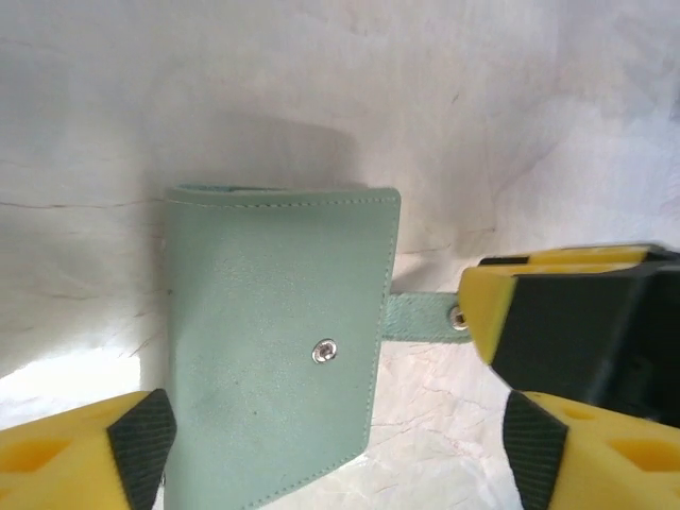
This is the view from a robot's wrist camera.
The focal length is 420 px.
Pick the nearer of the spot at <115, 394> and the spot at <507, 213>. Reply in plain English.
Comparing the spot at <115, 394> and the spot at <507, 213>, the smaller distance from the camera belongs to the spot at <115, 394>.
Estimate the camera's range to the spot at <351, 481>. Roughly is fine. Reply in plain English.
The spot at <351, 481> appears at a camera distance of 20 centimeters.
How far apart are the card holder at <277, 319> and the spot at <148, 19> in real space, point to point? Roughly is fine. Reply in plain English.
Measured point to point, the card holder at <277, 319> and the spot at <148, 19> are 8 centimeters apart.
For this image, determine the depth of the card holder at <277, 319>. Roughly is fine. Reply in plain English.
Relative to the camera, the card holder at <277, 319> sits at a depth of 12 centimeters.
